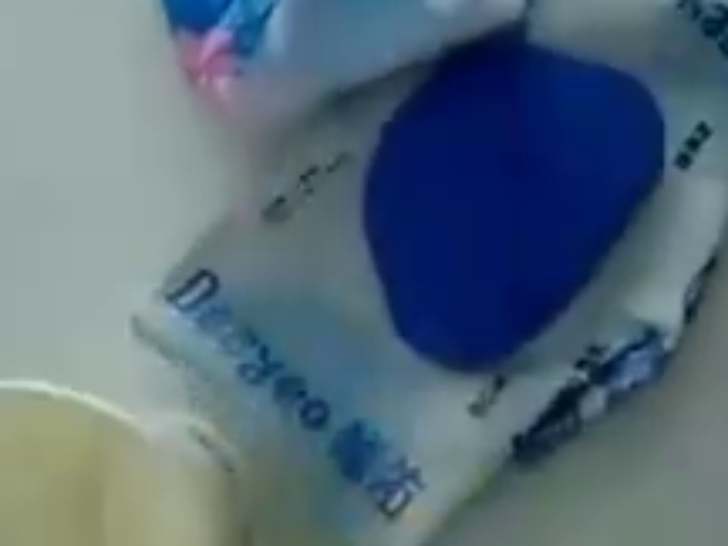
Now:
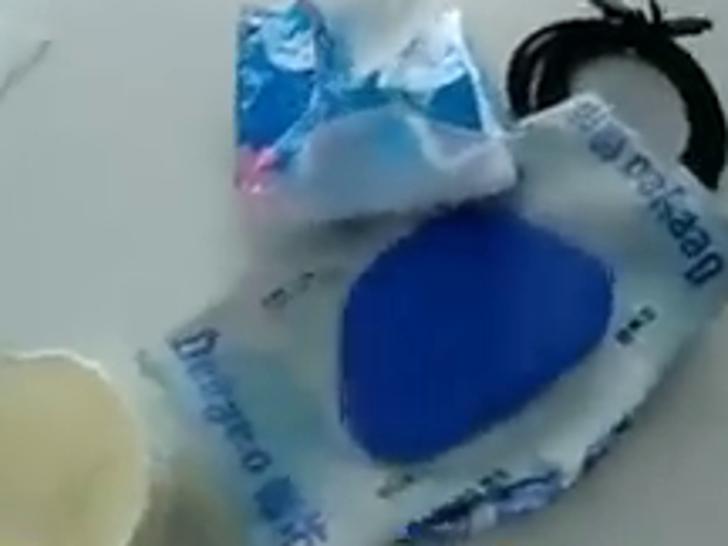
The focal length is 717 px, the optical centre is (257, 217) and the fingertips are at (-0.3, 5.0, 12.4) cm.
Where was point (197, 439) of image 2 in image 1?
[238, 407]
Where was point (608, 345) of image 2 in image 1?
[670, 174]
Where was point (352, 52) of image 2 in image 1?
out of view
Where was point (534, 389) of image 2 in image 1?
[606, 242]
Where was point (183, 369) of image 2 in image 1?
[191, 325]
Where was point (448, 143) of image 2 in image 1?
out of view
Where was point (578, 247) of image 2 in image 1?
[609, 69]
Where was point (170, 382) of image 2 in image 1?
[180, 347]
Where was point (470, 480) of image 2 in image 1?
[565, 366]
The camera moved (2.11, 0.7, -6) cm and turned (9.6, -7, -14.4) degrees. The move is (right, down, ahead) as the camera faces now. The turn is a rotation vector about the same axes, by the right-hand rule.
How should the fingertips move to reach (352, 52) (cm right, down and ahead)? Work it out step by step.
Same point in image 1: out of view, so can't triangulate
Depth by eye ~ 26.5 cm
Right of the camera ~ 3.6 cm
Down from the camera ~ -6.3 cm
Offset = (right, down, depth) - fingertips = (3.6, -6.3, 26.5) - (-0.3, 5.0, 12.4) = (3.9, -11.3, 14.1) cm
Between the fingers? no
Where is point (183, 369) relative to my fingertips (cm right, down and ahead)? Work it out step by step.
Same point in image 1: (191, 325)
Lens distortion: small
Corrected for the turn = (191, 325) rotated by (-9.6, 7, 14.4) degrees = (236, 440)
Disparity in y = 440 - 369 = 71 px
Pixels from centre = 440 - 217 = 223 px
Depth = (focal length * move down - pixels from centre * move ahead) / disparity = (717 * 0.7 - 223 * (-6)) / 71 = (501.9 - (-1338)) / 71 = 1839.9 / 71 = 25.9 cm
Right of the camera = (x - centre x) * depth / focal length = (183 - 257) * 25.9 / 717 = -2.7 cm
Down from the camera = (y - centre y) * depth / focal length = (369 - 217) * 25.9 / 717 = 5.5 cm
Offset = (right, down, depth) - fingertips = (-2.7, 5.5, 25.9) - (-0.3, 5.0, 12.4) = (-2.4, 0.5, 13.5) cm
Between the fingers? no
